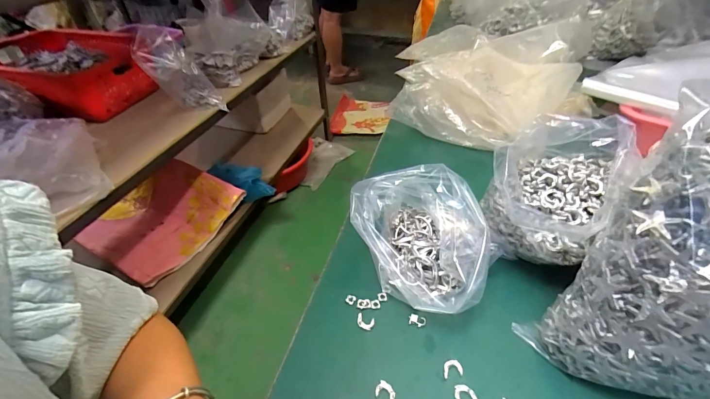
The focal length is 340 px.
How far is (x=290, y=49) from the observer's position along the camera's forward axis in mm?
1228

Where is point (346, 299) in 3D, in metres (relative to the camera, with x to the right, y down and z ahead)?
(-0.010, 0.109, 0.366)

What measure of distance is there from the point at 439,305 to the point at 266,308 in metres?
1.000

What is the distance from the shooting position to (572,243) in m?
0.329

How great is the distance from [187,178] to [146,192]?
146 millimetres

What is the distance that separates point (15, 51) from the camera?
38.37 inches

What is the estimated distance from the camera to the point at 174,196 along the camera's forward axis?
116.1 centimetres

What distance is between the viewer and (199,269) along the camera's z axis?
3.476 ft

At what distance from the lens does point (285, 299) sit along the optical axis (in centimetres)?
121.1

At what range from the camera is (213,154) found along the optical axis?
155.7 cm

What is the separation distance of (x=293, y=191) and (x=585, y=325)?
4.365 feet

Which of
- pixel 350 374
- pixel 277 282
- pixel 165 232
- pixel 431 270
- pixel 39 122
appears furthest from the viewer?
pixel 277 282

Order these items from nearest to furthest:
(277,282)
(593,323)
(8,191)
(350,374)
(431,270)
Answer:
(8,191) < (593,323) < (350,374) < (431,270) < (277,282)

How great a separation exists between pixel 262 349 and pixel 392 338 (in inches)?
35.97

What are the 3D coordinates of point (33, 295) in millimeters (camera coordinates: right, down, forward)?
(-187, 56, 196)

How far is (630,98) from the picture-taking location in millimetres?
502

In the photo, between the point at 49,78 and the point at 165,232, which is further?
the point at 165,232

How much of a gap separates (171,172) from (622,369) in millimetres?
1283

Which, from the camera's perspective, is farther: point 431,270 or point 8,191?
point 431,270

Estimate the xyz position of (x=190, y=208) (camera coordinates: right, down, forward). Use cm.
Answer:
(-55.9, 3.2, 114.4)

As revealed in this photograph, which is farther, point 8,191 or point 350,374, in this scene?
point 350,374

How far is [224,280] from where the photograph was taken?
123.8 cm

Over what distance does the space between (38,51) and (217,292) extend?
0.915 meters
